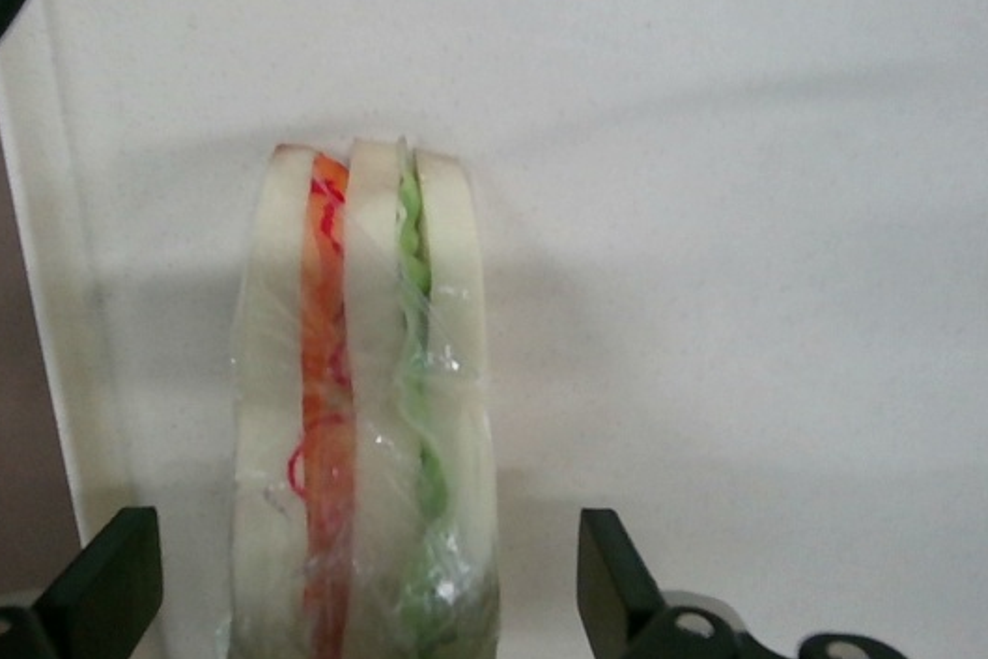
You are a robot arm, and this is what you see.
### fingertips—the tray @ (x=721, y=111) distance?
124 mm

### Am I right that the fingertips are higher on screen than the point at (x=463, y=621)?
Yes

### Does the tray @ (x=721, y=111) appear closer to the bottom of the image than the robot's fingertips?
No

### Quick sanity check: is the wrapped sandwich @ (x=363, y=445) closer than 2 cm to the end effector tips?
No

